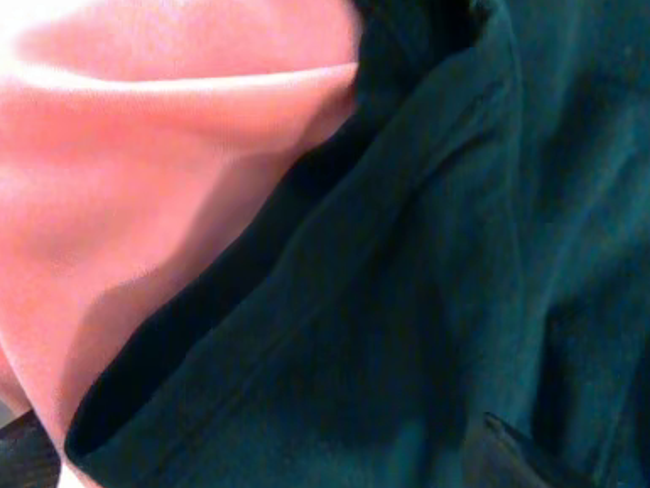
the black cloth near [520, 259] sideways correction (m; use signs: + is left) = -0.051
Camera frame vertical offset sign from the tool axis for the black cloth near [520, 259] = up
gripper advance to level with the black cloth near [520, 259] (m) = 0.026
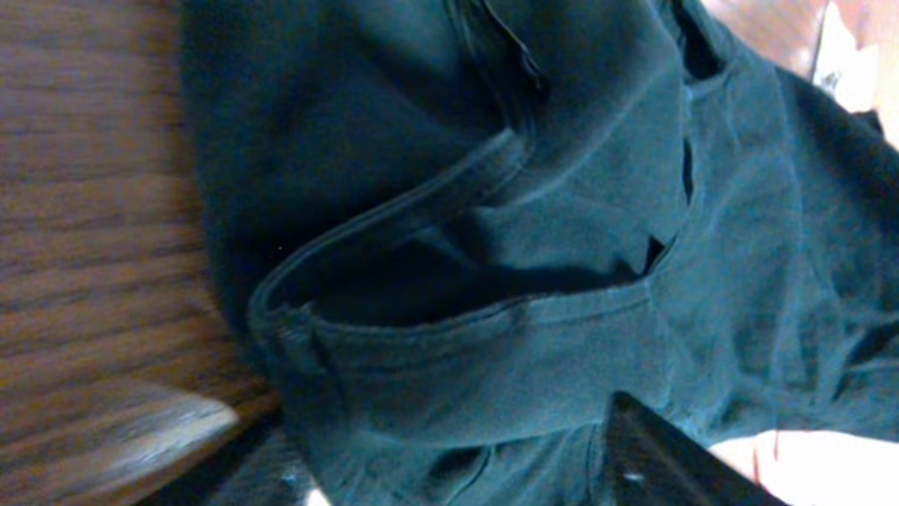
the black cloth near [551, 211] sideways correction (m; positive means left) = -0.026
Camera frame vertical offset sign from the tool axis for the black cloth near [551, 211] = up
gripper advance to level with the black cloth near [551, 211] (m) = 0.041
